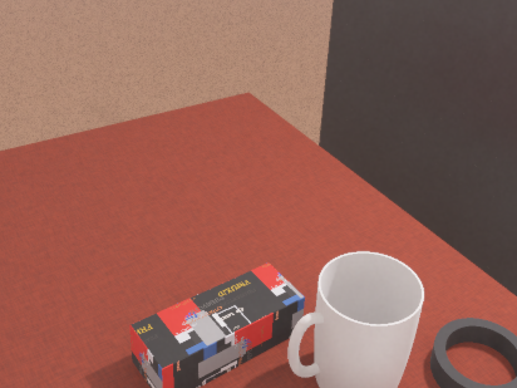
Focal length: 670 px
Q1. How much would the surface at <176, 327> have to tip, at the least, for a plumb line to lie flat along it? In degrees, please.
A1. 90 degrees

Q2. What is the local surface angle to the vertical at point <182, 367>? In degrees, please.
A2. 1 degree

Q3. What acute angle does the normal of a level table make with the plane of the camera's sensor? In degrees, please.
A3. 35 degrees

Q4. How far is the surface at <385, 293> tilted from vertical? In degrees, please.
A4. 2 degrees

